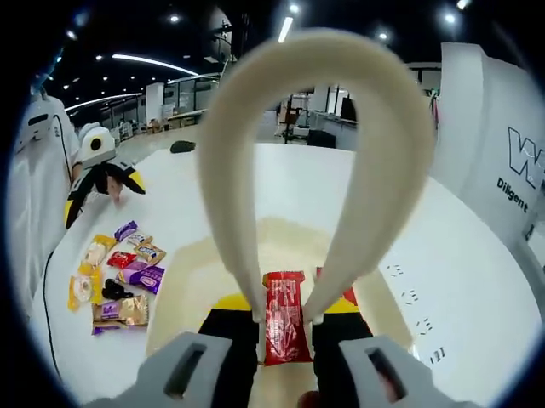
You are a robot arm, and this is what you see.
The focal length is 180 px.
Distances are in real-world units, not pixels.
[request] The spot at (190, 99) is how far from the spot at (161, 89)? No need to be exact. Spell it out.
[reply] One hundred twenty-nine centimetres
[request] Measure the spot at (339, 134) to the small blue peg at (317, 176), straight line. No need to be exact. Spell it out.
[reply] Not visible
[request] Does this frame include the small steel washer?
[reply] No
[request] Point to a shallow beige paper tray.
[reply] (192, 280)
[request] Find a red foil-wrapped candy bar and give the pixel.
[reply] (283, 327)
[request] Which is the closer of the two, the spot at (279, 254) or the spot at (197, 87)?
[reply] The spot at (279, 254)
